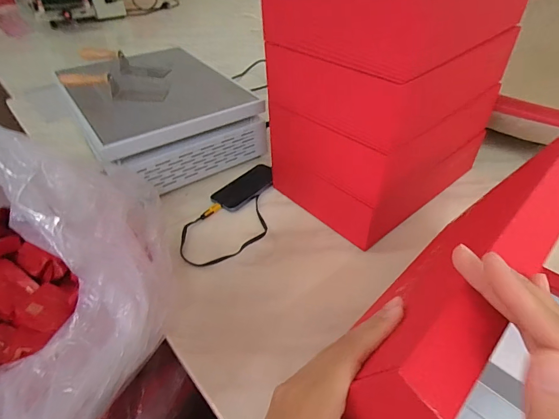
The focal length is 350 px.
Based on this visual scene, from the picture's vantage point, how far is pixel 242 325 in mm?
481

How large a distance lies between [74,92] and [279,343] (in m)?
0.64

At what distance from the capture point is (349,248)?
1.914ft

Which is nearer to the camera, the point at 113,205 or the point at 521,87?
the point at 113,205

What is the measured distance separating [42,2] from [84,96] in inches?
44.98

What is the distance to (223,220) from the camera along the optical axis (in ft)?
2.10

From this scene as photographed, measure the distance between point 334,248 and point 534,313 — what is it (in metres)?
0.44

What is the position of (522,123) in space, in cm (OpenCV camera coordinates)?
(48.3, -16.9, 67.6)

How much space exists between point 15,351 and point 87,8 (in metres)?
1.66

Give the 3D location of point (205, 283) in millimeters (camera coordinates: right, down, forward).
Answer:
(-106, 108, 520)

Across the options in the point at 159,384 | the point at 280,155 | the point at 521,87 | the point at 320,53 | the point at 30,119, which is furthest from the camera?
the point at 521,87

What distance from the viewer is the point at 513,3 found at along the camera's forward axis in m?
0.51

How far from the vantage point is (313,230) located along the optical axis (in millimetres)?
623

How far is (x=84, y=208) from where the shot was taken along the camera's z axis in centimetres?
35.9

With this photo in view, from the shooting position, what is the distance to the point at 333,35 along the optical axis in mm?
427

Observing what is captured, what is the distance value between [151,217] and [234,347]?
20.0cm

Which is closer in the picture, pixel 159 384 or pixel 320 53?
pixel 320 53

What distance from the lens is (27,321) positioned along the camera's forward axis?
0.46 m

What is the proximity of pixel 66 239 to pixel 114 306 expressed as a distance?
0.08 meters

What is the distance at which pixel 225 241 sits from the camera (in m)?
0.59

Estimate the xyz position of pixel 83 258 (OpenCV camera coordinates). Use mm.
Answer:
(-185, 47, 347)

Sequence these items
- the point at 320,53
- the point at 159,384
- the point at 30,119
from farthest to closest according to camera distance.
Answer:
the point at 30,119, the point at 159,384, the point at 320,53

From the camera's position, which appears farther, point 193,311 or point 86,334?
point 193,311
